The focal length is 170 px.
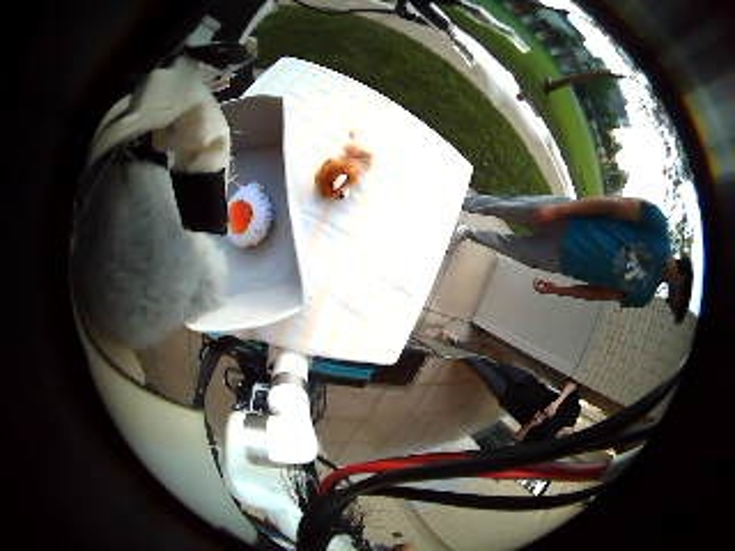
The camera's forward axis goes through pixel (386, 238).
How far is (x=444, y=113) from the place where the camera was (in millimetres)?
1277

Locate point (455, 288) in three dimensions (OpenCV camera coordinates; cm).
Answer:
(67.3, 33.6, 153.1)

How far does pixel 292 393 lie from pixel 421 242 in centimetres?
48.3

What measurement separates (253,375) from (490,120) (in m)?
2.802

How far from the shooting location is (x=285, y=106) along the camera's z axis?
0.182m

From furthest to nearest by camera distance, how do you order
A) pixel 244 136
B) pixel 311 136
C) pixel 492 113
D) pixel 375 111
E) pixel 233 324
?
pixel 492 113 → pixel 375 111 → pixel 311 136 → pixel 244 136 → pixel 233 324

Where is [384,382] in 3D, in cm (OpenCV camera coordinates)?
(0.3, 73.0, 82.8)

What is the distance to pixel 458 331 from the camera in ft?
5.356

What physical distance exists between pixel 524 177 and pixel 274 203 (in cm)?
277.2

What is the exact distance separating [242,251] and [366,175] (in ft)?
1.095

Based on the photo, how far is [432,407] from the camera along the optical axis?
5.604 ft

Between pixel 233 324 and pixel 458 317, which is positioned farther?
pixel 458 317

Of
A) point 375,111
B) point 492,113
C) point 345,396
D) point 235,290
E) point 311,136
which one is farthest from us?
point 492,113

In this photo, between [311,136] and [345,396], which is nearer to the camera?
[311,136]

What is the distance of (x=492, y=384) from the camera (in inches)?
40.64

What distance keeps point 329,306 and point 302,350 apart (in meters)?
0.145

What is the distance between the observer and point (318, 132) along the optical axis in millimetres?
340

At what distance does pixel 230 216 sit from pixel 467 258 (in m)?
1.687

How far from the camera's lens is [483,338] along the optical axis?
1.765 metres

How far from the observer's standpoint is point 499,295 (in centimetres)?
153.6

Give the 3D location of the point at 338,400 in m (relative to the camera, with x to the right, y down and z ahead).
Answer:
(-0.418, 1.366, 1.240)

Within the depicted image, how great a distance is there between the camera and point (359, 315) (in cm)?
42.9

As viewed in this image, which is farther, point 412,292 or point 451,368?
point 451,368
